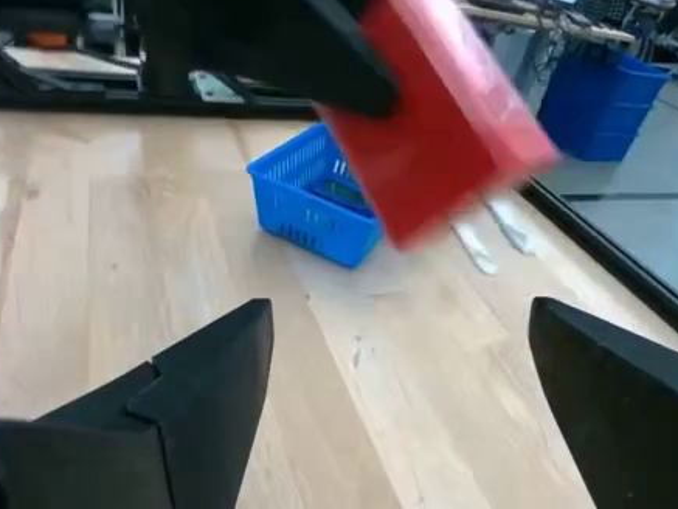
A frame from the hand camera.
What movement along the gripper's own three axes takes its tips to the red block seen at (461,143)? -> 1.5 cm right, 3.3 cm up, 2.3 cm forward.
